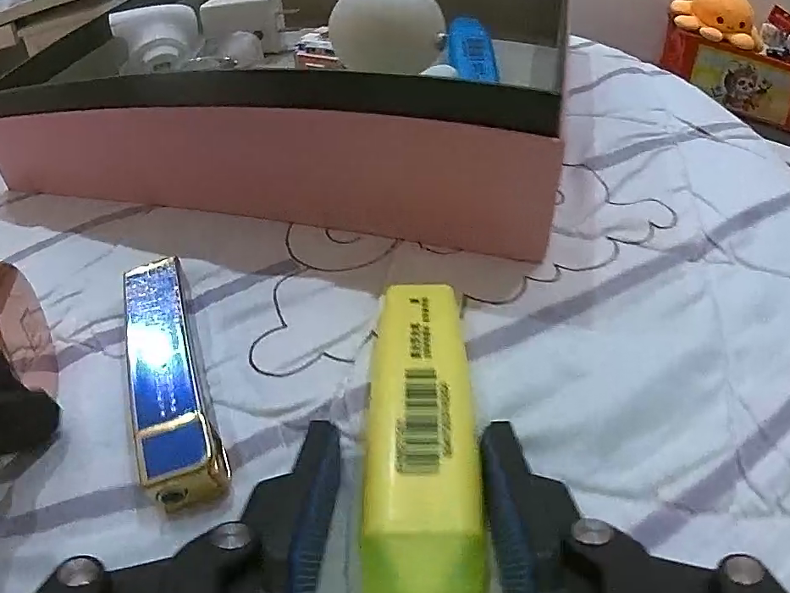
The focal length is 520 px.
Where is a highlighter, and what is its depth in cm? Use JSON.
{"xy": [423, 546], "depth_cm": 9.2}
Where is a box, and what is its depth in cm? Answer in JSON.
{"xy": [762, 87], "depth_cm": 85.7}
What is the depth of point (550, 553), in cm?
7.5
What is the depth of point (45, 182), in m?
0.21
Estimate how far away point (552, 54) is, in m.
0.29
